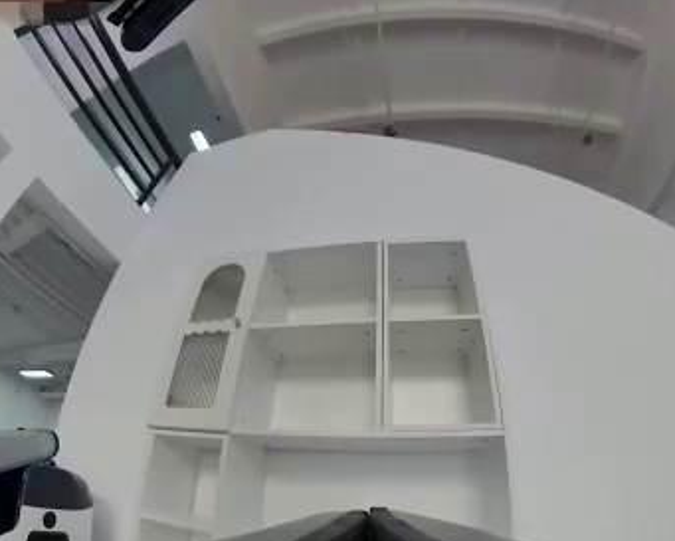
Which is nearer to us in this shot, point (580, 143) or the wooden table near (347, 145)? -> Wooden table not visible.
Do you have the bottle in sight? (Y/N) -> N.
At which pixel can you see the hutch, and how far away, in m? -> (363, 371), 0.95 metres
